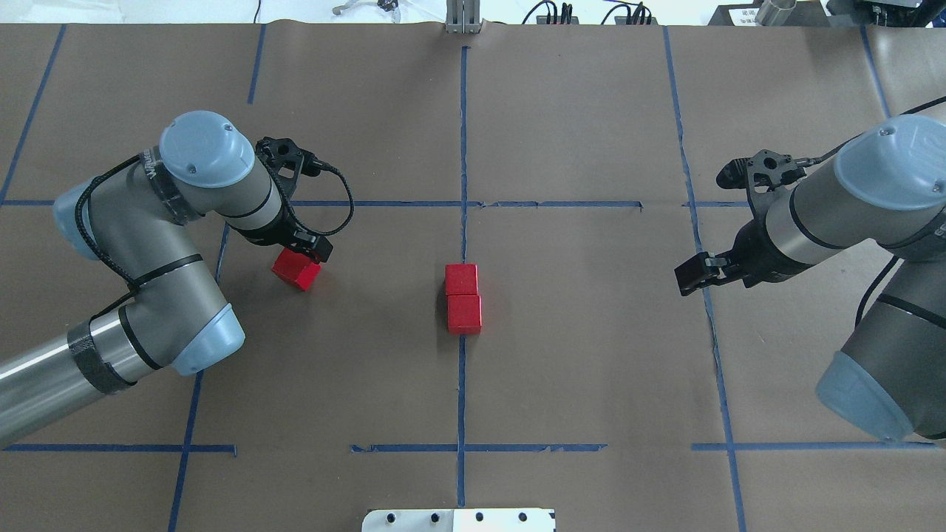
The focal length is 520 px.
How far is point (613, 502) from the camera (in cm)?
73.1
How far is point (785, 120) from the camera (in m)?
0.969
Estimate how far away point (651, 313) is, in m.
0.828
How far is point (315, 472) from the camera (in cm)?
74.1
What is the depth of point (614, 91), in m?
0.983
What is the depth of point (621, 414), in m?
0.772
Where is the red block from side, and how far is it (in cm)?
(464, 311), 77.9 cm
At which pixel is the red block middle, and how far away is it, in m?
(460, 278), 0.794 m
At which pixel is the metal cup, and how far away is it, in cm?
(771, 12), 107.8 cm
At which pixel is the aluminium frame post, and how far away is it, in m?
(463, 16), 0.992 m
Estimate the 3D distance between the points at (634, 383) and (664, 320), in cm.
11.5
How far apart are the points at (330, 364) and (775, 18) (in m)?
1.115
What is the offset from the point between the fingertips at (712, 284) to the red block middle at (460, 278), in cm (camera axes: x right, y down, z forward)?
-34.0, -0.6, 10.3
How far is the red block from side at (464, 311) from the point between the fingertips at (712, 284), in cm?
34.8
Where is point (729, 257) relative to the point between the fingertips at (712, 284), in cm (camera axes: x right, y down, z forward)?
-2.8, -3.5, -10.2
